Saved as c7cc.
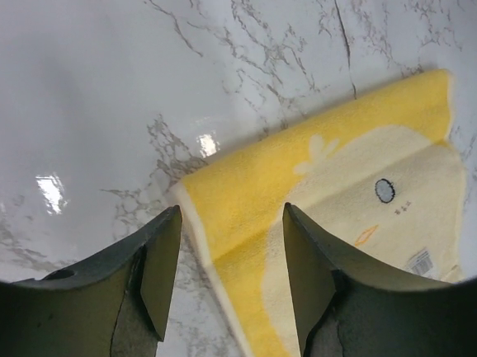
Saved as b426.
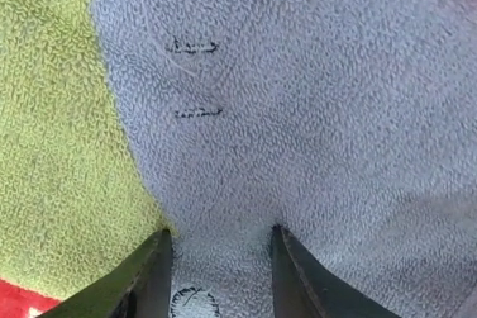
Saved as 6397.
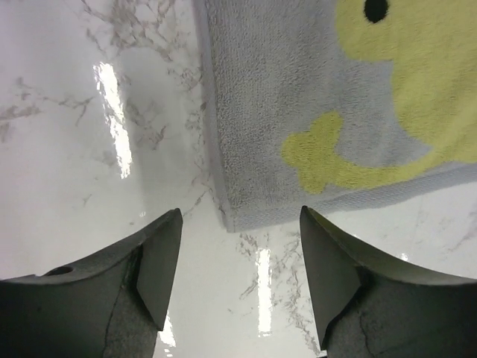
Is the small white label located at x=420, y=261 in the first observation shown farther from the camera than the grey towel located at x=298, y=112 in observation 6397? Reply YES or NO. YES
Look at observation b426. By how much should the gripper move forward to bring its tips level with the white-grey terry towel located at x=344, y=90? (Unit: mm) 15
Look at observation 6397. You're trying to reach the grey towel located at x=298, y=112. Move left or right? right
